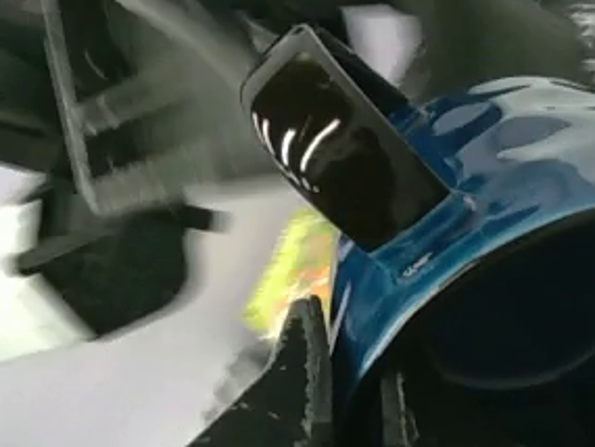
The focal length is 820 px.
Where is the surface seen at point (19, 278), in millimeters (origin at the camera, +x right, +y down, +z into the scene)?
(-116, 23, 355)

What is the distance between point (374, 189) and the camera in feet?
0.378

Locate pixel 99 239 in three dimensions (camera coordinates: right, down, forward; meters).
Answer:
(-0.080, 0.006, 0.343)

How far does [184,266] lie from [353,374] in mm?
253

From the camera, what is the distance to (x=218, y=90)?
0.176 m

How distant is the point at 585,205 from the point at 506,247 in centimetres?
1.2

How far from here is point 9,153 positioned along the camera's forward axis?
1.067 feet

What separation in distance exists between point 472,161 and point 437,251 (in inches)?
0.98

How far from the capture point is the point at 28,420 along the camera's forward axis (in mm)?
819

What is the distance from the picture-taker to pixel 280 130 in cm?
11.4

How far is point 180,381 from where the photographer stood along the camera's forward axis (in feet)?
2.889

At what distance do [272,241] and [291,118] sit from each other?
0.751 metres

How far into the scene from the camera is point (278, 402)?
97 millimetres

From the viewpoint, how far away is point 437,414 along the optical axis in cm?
9.2

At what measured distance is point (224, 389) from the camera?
89.1cm

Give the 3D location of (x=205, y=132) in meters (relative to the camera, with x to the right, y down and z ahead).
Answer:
(-0.020, -0.020, 0.184)
